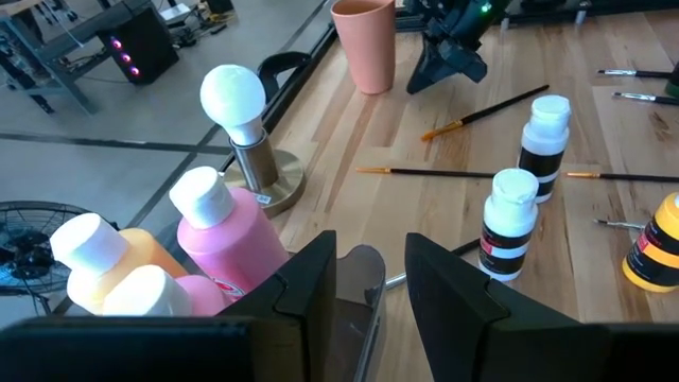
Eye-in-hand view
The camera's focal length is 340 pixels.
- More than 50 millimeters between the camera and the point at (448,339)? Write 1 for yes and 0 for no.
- 1
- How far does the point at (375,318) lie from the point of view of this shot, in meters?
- 0.207 meters
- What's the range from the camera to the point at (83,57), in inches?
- 117.1 inches
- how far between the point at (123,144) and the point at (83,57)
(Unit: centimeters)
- 127.1 centimeters
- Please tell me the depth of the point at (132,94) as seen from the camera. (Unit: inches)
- 116.4 inches
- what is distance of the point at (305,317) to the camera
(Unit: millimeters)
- 60 millimeters
